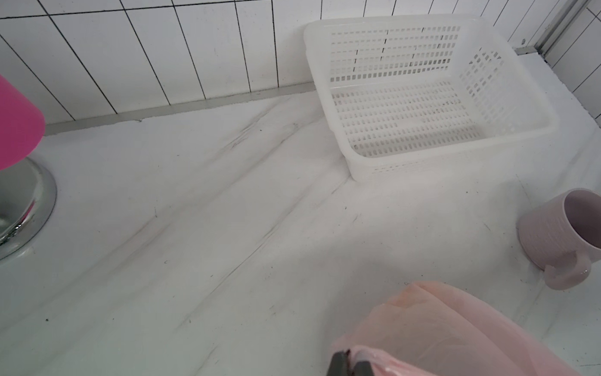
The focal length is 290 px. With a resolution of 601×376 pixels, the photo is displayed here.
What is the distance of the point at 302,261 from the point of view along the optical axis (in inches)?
15.40

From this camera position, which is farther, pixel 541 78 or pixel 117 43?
pixel 541 78

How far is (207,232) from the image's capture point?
40.8 cm

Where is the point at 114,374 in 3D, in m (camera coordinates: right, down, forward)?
(-0.193, 0.185, 0.330)

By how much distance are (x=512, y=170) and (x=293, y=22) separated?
44.5 cm

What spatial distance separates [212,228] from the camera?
411mm

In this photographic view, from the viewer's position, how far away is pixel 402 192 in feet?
1.461

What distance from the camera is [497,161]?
0.481m

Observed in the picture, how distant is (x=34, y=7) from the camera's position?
394 mm

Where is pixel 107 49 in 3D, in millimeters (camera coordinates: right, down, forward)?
(-260, -177, 450)

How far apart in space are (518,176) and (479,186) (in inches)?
3.38

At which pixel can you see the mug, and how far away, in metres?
(572, 232), 0.321 metres

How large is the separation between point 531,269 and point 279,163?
41.3 centimetres

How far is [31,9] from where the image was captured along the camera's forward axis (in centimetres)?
39.4

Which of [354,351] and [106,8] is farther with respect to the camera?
[106,8]

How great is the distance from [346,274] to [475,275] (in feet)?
0.625

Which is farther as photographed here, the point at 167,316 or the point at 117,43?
the point at 117,43

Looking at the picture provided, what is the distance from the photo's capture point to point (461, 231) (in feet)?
1.366
